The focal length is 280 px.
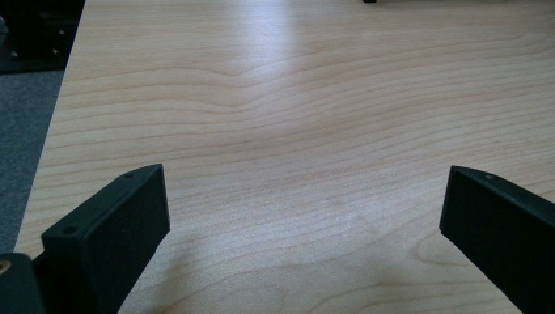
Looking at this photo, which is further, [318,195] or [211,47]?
[211,47]

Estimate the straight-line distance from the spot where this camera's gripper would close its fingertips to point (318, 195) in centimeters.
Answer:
1.6

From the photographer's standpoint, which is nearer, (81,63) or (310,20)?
(81,63)

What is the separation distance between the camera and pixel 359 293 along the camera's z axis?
0.101 metres

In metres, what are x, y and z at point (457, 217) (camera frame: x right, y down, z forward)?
(0.055, 0.019, 0.086)

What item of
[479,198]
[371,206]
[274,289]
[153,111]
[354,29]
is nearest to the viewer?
[479,198]

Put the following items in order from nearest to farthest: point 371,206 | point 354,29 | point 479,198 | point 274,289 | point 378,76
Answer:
point 479,198 < point 274,289 < point 371,206 < point 378,76 < point 354,29

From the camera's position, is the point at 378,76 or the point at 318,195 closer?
the point at 318,195

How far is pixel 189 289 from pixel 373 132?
0.110m

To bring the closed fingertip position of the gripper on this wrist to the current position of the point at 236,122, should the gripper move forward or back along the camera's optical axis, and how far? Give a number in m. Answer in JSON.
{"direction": "forward", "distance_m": 0.032}

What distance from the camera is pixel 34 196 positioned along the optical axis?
0.114 metres

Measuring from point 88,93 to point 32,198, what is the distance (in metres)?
0.062

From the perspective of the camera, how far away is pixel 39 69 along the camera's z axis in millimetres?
1011

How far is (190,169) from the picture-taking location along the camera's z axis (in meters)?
0.126

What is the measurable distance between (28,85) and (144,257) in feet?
4.107

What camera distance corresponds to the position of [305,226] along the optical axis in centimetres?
11.4

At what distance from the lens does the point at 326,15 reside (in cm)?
21.1

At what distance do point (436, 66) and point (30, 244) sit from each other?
0.229m

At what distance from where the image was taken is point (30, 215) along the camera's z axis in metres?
0.109

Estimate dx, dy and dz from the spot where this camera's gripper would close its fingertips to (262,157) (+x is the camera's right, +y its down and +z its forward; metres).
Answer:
(-0.017, -0.006, 0.020)

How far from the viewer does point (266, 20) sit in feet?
0.658

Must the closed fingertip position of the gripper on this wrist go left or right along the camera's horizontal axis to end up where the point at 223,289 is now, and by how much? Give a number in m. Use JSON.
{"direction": "left", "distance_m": 0.029}

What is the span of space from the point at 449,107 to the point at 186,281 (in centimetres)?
16.1

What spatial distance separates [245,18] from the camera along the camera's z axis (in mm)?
200

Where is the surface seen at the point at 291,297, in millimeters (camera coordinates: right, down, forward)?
(5, 49, 99)

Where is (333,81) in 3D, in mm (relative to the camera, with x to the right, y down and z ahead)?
(34, -44, 167)

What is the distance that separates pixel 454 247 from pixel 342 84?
0.101 m
